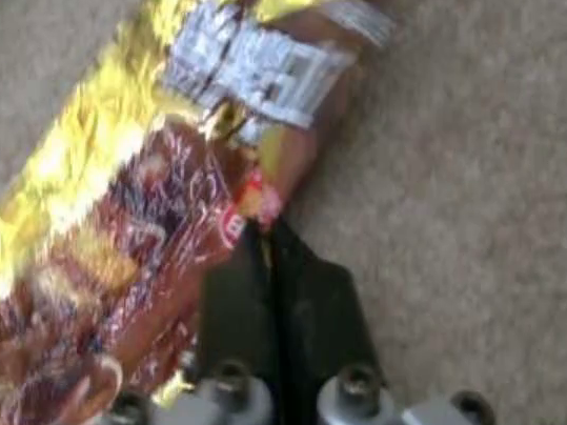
From where the picture was taken, the spot at pixel (345, 381) is about 92 millimetres away.
From where the picture was taken, the spot at pixel (259, 320) is about 106 millimetres away.
From where the picture was taken, the spot at pixel (233, 419) is about 87 millimetres away.
From where the picture was taken, the spot at pixel (211, 128) is about 152 millimetres away.
From where the picture was taken, the spot at pixel (362, 388) is about 92 millimetres away.
From where the picture was taken, the spot at pixel (340, 382) is about 93 millimetres away.
The z-distance from the camera to the spot at pixel (316, 302) is 114 millimetres.
